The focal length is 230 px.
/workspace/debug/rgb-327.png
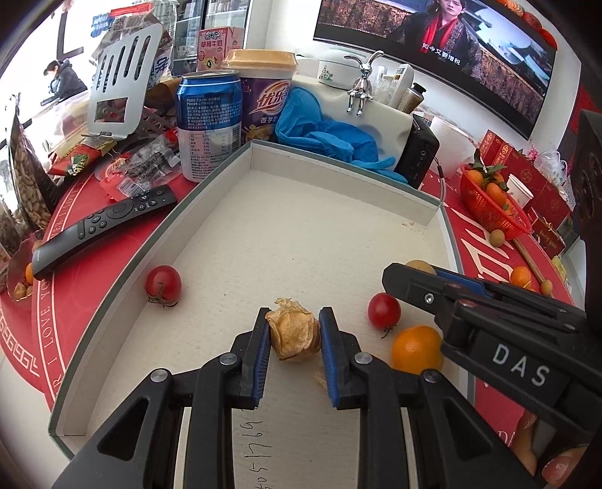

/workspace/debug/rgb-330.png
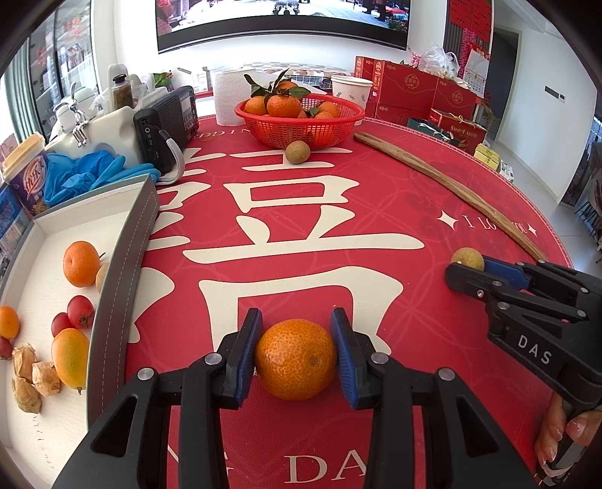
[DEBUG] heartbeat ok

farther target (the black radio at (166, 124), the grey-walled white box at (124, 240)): the black radio
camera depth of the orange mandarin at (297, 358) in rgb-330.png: 8.5 cm
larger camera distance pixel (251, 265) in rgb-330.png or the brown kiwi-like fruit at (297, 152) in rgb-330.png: the brown kiwi-like fruit at (297, 152) in rgb-330.png
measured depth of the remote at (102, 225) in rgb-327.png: 14.1 cm
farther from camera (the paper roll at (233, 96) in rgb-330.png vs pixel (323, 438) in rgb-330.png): the paper roll at (233, 96) in rgb-330.png
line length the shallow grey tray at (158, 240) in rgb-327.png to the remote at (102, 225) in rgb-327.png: 7.7 cm
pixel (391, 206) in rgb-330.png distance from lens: 20.0 cm
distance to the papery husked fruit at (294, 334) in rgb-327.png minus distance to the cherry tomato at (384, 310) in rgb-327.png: -2.8 cm
